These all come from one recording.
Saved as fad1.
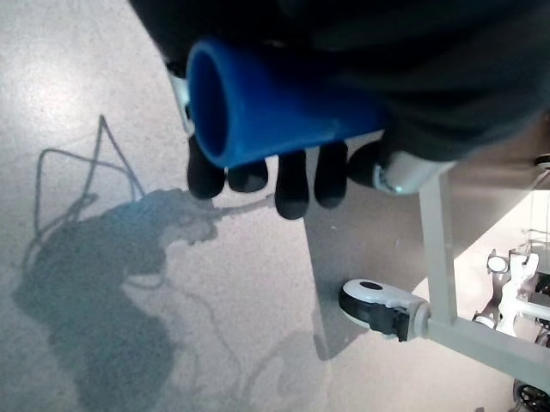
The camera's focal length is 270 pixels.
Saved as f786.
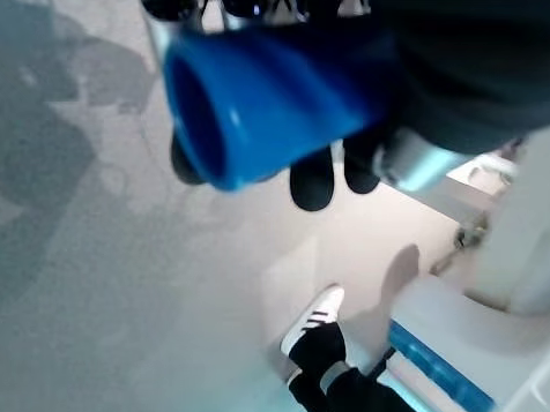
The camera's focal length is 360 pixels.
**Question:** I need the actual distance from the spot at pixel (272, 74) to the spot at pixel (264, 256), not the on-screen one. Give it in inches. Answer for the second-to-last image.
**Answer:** 16.0

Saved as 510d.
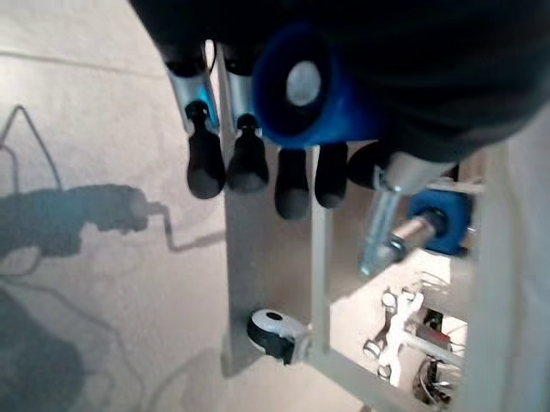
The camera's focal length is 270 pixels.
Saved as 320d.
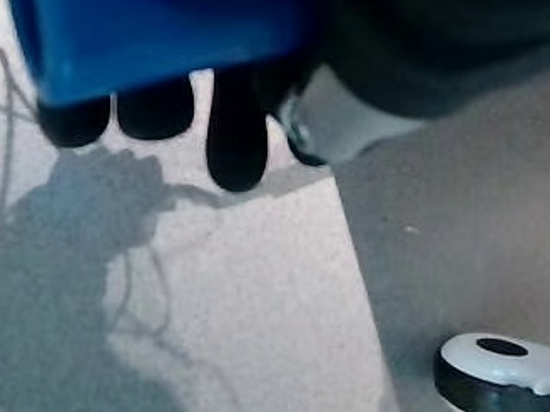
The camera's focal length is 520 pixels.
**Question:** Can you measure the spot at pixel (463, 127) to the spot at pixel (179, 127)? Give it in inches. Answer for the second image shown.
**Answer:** 2.6

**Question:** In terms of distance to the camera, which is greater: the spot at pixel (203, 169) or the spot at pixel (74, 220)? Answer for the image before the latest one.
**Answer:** spot at pixel (74, 220)

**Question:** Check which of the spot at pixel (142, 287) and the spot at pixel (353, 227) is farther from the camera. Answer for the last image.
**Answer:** spot at pixel (353, 227)

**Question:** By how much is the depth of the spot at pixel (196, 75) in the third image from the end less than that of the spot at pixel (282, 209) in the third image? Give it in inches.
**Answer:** 1.3

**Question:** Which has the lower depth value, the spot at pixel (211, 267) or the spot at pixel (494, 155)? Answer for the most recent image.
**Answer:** spot at pixel (211, 267)

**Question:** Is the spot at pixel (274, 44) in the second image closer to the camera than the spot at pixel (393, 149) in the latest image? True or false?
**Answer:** true

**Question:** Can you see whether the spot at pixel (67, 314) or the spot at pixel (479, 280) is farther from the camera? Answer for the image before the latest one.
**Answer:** spot at pixel (67, 314)

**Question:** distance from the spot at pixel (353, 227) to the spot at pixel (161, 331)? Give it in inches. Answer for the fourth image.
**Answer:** 8.1

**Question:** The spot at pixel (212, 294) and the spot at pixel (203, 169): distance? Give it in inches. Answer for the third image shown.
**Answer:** 21.0

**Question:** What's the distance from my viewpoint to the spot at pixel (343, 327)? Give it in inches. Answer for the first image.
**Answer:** 22.6

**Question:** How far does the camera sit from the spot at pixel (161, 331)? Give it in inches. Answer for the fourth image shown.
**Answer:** 16.7

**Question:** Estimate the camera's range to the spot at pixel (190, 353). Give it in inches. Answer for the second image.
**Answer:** 34.2

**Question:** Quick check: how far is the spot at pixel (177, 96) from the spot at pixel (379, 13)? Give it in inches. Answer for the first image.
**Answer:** 3.1

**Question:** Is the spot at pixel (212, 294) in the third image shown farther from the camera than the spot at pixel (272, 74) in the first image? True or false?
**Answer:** true

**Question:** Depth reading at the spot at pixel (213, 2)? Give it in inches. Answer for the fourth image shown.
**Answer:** 3.2

